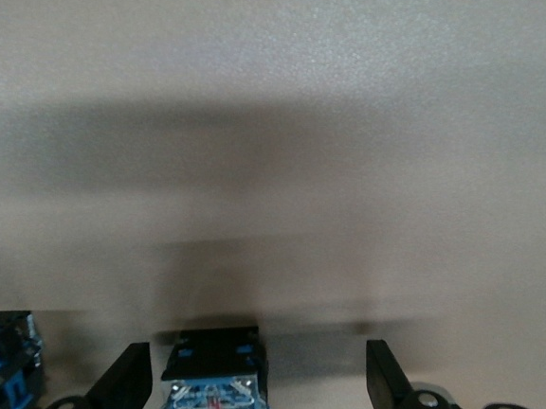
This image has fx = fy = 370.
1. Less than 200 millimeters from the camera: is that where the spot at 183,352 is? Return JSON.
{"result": true}
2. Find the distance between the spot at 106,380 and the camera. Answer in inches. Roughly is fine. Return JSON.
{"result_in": 5}
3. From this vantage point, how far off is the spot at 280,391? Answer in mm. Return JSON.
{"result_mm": 159}
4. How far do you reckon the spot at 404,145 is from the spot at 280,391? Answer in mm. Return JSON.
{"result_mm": 116}
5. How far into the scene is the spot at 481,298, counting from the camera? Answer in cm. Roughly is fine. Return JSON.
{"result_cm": 15}
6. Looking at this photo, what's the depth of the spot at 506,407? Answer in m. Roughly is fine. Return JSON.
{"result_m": 0.09}
